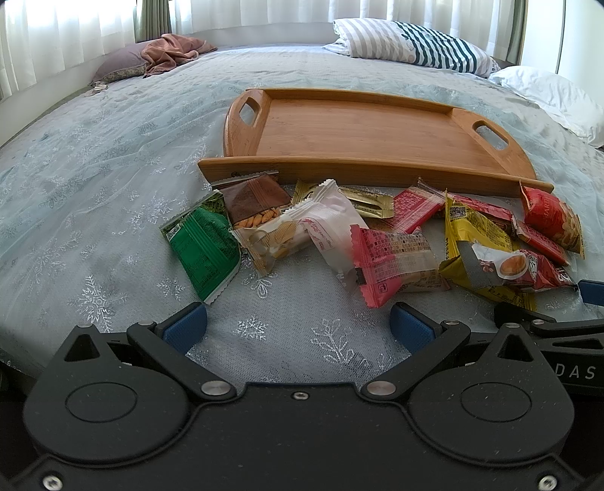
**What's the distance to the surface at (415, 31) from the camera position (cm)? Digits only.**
106

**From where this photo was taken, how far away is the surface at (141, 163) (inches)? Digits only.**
10

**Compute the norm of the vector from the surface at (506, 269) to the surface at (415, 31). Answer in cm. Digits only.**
149

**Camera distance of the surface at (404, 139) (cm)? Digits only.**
31

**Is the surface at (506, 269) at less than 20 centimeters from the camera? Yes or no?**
Yes

